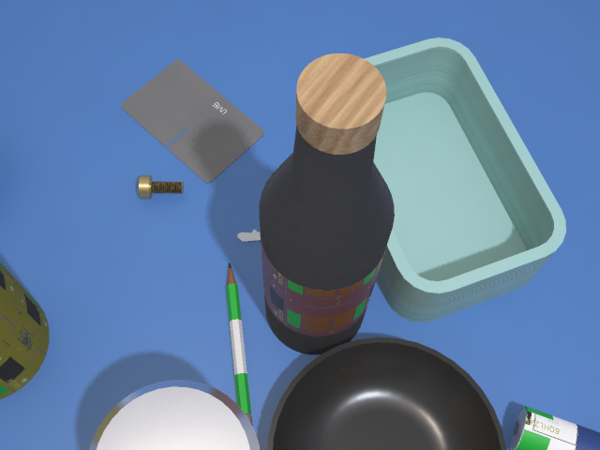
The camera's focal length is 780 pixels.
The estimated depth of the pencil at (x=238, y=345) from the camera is 452 mm.
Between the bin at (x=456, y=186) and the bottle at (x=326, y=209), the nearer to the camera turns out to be the bottle.
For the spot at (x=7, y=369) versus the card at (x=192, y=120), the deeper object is the card at (x=192, y=120).
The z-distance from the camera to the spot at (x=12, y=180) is 500 mm.
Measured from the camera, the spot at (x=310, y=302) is 369 mm away.
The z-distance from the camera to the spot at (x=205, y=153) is 510 mm.
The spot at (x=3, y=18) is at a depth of 552 mm.
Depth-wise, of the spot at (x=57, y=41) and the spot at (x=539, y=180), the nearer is the spot at (x=539, y=180).
